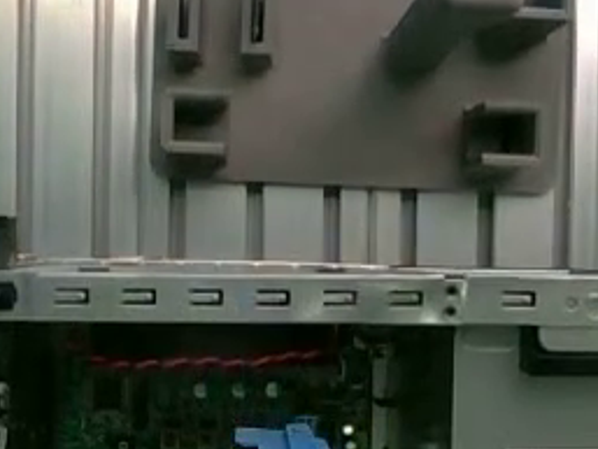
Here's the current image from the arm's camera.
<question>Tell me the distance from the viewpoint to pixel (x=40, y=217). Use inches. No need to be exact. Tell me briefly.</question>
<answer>Pixel (x=40, y=217) is at a depth of 18 inches.</answer>
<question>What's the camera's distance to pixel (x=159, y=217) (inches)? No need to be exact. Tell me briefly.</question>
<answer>Looking through the camera, pixel (x=159, y=217) is about 18 inches away.</answer>
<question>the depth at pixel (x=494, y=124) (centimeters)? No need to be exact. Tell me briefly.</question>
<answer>From the lens, pixel (x=494, y=124) is about 46 centimeters away.</answer>
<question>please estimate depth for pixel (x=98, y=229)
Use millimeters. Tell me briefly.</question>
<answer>Measured from the camera, pixel (x=98, y=229) is 465 millimeters away.</answer>
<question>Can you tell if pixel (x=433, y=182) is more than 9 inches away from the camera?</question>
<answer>yes</answer>
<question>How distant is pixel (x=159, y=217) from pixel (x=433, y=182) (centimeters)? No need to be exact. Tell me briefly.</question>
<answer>As the crow flies, pixel (x=433, y=182) to pixel (x=159, y=217) is 14 centimeters.</answer>
